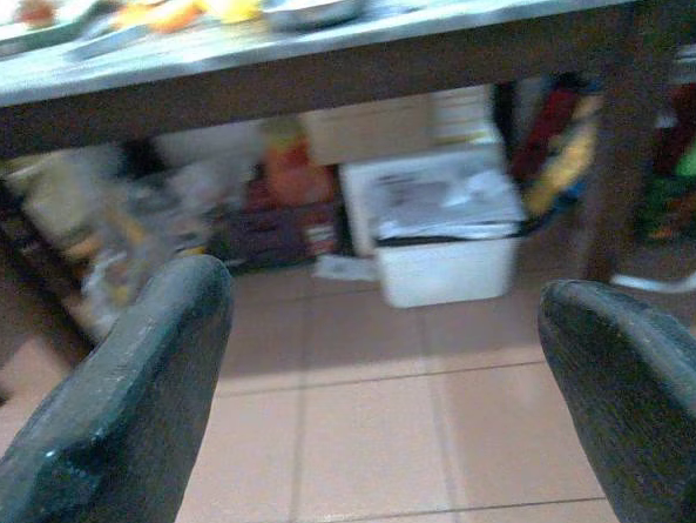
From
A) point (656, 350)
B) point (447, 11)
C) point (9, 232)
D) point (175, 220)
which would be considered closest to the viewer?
point (656, 350)

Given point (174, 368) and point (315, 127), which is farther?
point (315, 127)

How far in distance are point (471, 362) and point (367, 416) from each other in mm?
248

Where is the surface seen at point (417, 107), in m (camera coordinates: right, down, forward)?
(0.159, -0.350, 1.075)

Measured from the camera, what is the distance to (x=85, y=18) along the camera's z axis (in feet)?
2.614

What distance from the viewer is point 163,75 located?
0.558m

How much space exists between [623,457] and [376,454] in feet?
2.924

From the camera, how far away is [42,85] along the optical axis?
563mm

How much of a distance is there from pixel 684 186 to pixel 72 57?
1.162 metres

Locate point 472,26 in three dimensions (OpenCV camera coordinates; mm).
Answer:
(140, -264, 527)

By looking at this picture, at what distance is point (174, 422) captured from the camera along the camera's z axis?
0.072 m

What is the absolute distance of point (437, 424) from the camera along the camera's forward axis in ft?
3.024

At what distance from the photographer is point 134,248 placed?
1.109 m

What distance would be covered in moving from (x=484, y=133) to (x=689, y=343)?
1158mm

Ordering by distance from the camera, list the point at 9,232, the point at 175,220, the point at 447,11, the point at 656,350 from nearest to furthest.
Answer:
the point at 656,350
the point at 447,11
the point at 9,232
the point at 175,220

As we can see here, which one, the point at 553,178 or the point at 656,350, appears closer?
the point at 656,350

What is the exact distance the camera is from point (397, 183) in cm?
109.5

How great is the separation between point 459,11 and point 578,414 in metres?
0.542

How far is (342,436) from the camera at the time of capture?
3.067ft

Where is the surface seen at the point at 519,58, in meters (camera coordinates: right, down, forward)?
(0.210, -0.249, 0.574)

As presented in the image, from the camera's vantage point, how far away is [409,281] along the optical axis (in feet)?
3.545

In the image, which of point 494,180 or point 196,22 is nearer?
point 196,22

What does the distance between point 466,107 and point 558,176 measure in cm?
26.5
